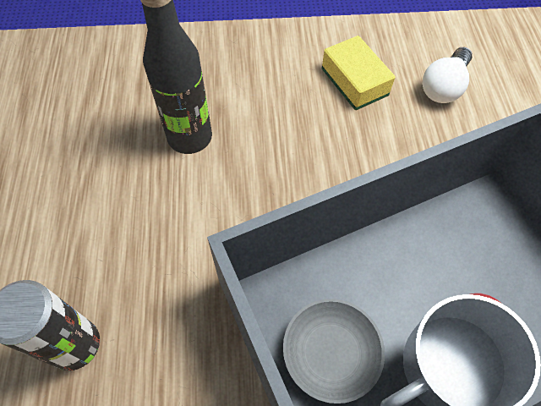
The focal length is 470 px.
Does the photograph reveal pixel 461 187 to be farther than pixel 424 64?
No

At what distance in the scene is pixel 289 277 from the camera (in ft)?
1.74

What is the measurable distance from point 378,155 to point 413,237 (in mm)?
121

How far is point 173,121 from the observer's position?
55.2cm

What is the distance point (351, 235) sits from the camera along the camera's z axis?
21.80 inches

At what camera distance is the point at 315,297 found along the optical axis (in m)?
0.52

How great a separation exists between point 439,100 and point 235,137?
0.912 feet

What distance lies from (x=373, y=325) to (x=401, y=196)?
14.5cm

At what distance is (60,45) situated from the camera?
70.2 cm

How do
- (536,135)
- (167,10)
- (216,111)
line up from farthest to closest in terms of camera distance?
(216,111) > (536,135) > (167,10)

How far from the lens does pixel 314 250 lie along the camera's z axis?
544mm

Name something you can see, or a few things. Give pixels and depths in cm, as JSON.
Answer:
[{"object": "mug", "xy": [469, 356], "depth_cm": 42.6}, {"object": "can", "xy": [46, 326], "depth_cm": 37.7}, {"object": "bowl", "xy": [334, 351], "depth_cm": 48.7}, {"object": "bulb", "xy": [448, 77], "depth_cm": 60.6}]

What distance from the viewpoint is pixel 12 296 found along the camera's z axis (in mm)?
382

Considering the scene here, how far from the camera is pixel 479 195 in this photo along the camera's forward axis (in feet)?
1.91

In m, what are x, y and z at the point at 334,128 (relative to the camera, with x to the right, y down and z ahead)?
(0.086, -0.101, 0.632)

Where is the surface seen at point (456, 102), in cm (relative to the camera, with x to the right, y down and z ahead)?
(25.8, -14.0, 65.5)

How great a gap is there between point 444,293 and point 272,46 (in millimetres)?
425

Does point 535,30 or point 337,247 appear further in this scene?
point 535,30
